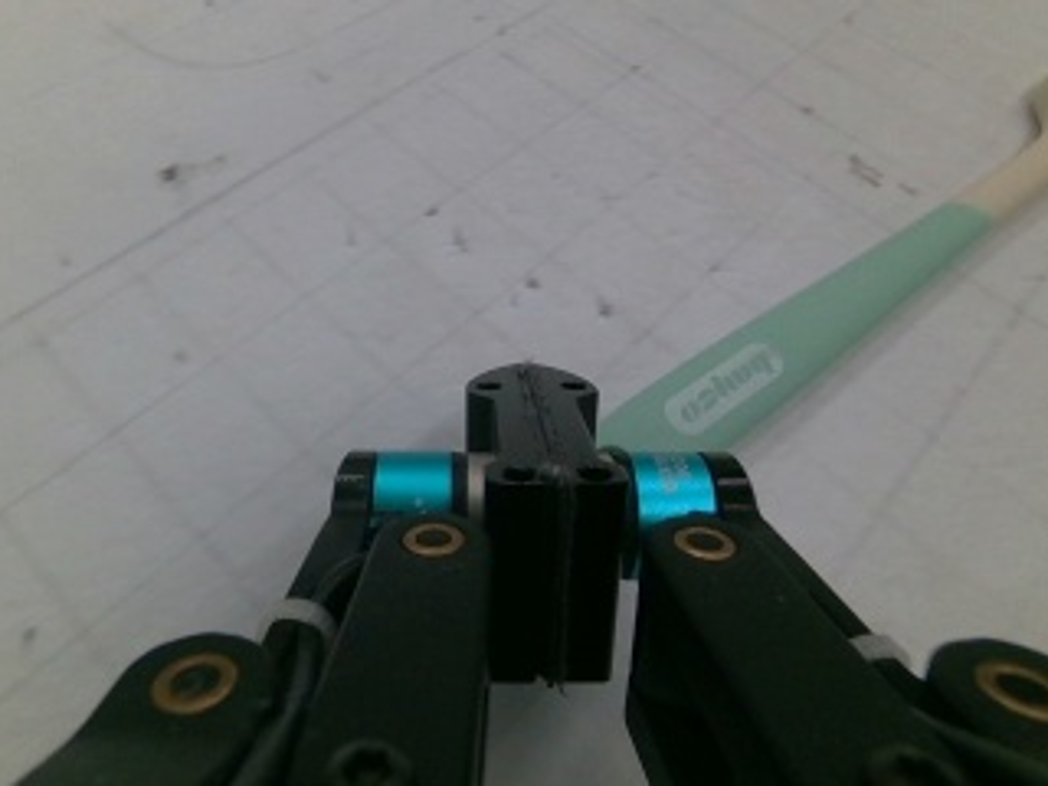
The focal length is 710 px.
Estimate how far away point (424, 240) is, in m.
0.135
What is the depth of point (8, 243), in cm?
12.9
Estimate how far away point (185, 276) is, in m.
0.128
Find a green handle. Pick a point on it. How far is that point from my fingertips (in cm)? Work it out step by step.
Where the fingertips would meet: pixel (519, 432), depth ≈ 11.2 cm
Green handle: pixel (692, 414), depth ≈ 11.3 cm
Forward = object depth − fingertip depth = 11.3 − 11.2 = 0.1 cm
Right of the fingertips ≈ 2.8 cm
Down from the fingertips ≈ -0.3 cm
Straight-line distance = √(forward² + right² + down²) = √(0.1² + 2.8² + (-0.3)²) = 2.8 cm
